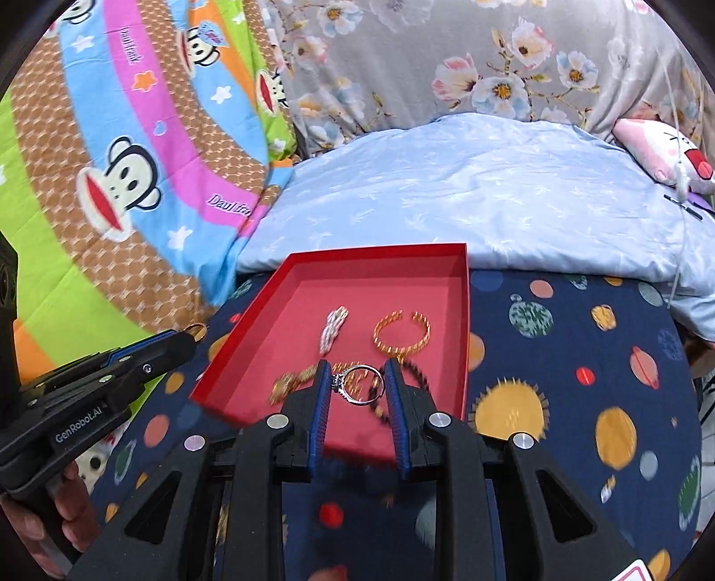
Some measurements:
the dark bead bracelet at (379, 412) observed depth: 22.2 cm
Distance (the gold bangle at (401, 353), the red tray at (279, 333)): 15.8 cm
